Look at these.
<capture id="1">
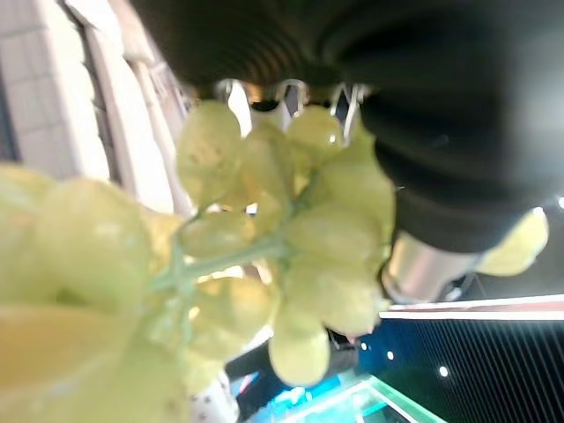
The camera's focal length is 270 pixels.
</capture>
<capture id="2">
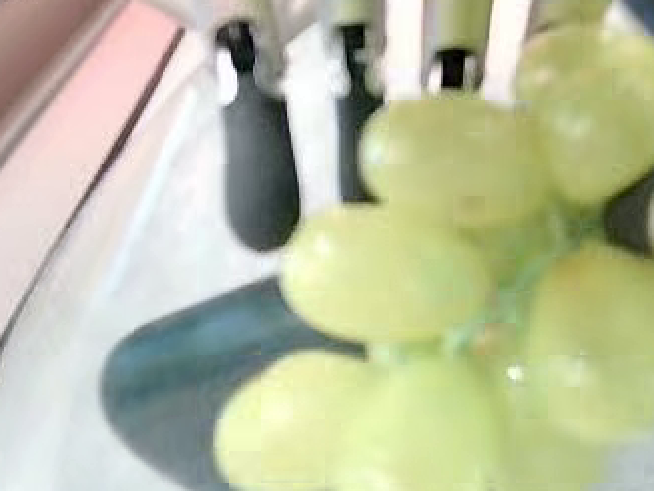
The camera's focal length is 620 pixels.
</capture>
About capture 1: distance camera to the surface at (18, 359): 57 millimeters.
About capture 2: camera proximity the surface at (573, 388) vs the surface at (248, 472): The surface at (573, 388).
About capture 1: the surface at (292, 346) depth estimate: 102 millimeters.
